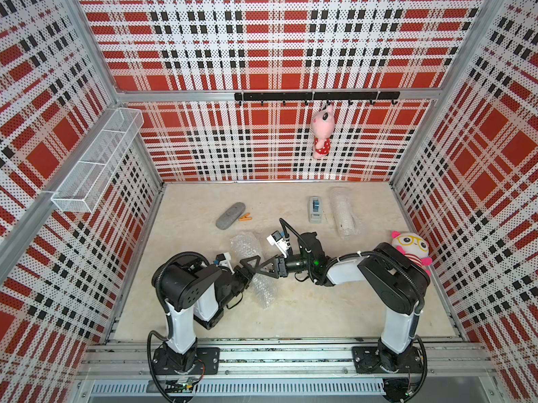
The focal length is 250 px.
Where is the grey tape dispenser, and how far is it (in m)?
(315, 203), 1.081 m
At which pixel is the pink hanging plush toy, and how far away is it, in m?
(321, 126), 0.924 m
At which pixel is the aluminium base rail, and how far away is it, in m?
(126, 371), 0.733 m
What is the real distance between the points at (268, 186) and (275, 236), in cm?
47.2
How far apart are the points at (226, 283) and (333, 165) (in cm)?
80.5
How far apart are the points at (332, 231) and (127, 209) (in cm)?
85.4
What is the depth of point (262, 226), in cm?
107.8
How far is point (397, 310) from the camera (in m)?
0.512
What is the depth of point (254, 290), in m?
0.825
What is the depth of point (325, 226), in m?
1.077
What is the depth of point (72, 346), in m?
0.715
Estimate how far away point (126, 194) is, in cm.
100.8
